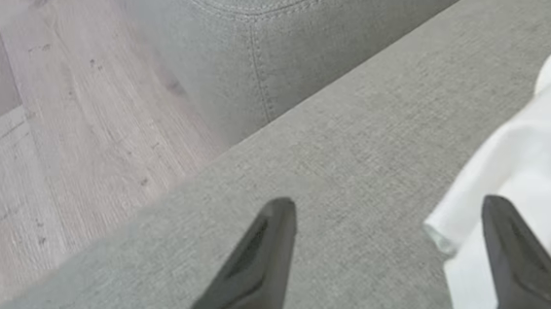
**Depth-wise, the point at (130, 20) or the point at (422, 54): which comes first? Reply in plain English.**
Closer: the point at (422, 54)

**Estimate the camera's range to the point at (423, 284). Reply in plain English.**
It's about 6.1 inches away.

**Determine whether the point at (181, 34) or the point at (376, 98) is closer to the camera. Reply in plain English.**
The point at (376, 98) is nearer the lens.

**At what distance from the camera does the point at (411, 161) appear? Reply in plain English.**
The depth is 7.6 inches.

**Can you tell how far the point at (537, 116) is from the camera? Reply in plain English.**
Looks like 5.6 inches.

